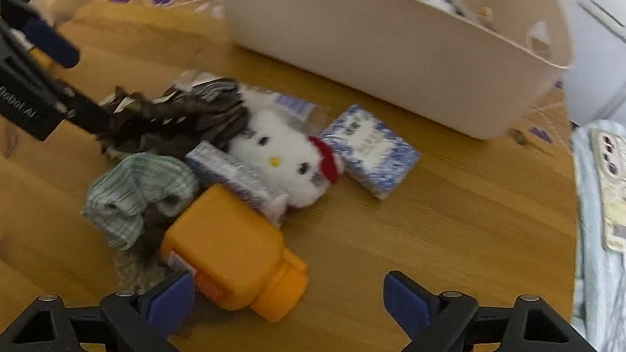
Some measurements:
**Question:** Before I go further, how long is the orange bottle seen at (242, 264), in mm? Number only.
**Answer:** 86

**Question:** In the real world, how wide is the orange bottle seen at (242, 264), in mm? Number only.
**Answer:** 58

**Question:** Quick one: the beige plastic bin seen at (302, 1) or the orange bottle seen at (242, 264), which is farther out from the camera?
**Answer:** beige plastic bin

